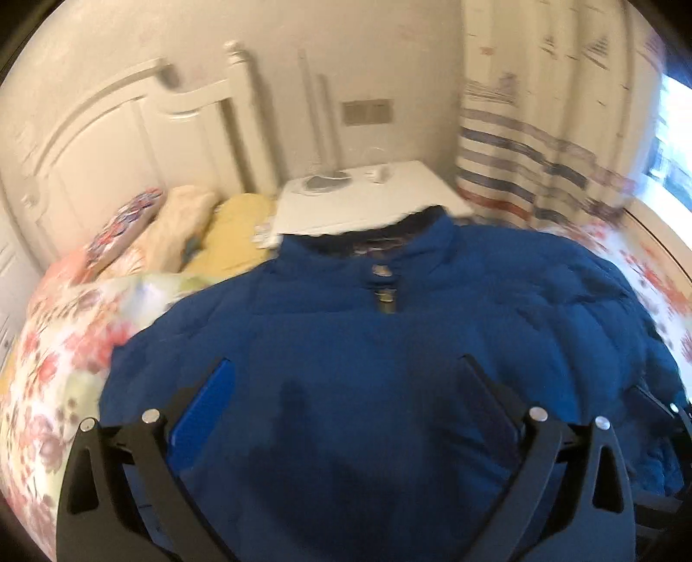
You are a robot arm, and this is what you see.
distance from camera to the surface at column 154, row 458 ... 0.04 meters
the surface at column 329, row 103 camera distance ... 0.75 meters
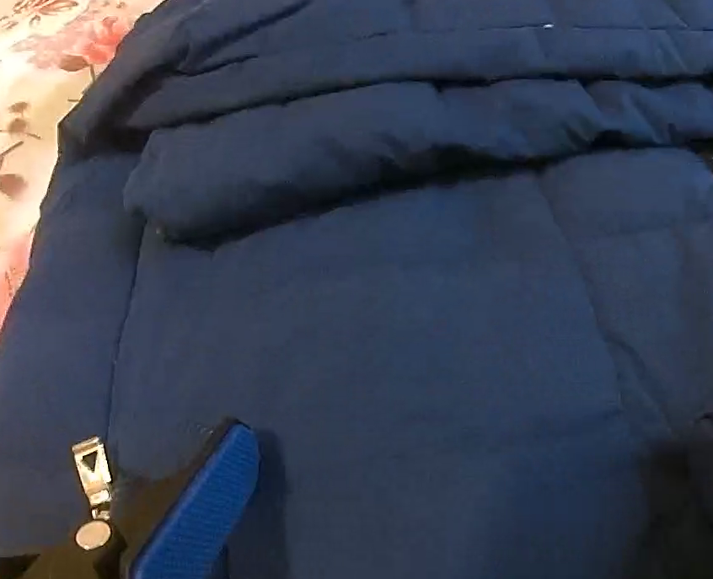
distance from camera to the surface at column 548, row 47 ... 0.15 meters
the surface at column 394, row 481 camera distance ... 0.10 meters
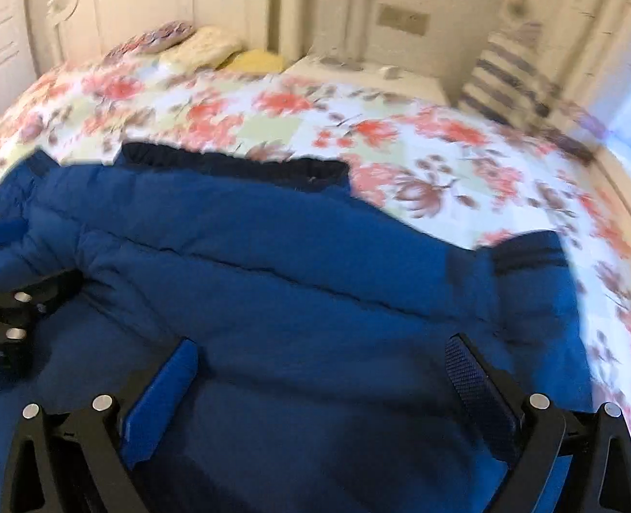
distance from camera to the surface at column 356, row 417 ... 0.09 meters
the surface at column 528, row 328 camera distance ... 0.11 meters
